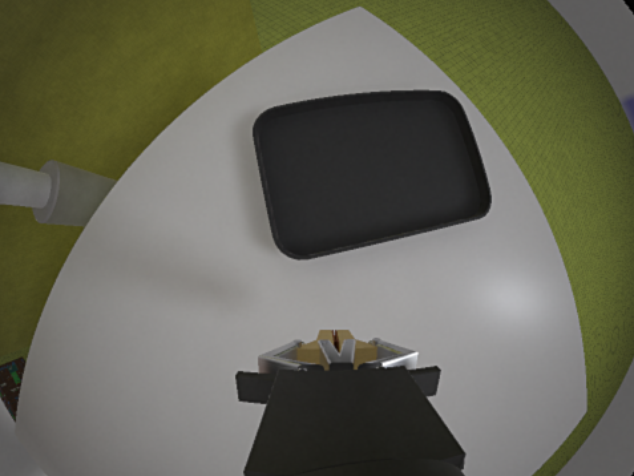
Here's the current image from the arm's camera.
Could you estimate how far the surface at (584, 238) is from the camera?
0.954 m.
Need to know the nearer one: the surface at (202, 182) or the surface at (568, 224).
The surface at (202, 182).
Where along the depth axis is the tray @ (367, 169), counting from the camera?
0.215 m.
For this image, determine the depth of the surface at (283, 224).
0.211 m.
depth from camera for the surface at (230, 338)
0.210 m.
Measure how far the surface at (568, 224) and the tray @ (367, 169) are from each other.
1.657 m.
How far does the surface at (460, 160) lie from the point of view of this shot?
0.219 m.
camera to the surface at (257, 107) distance pls
0.215 m.
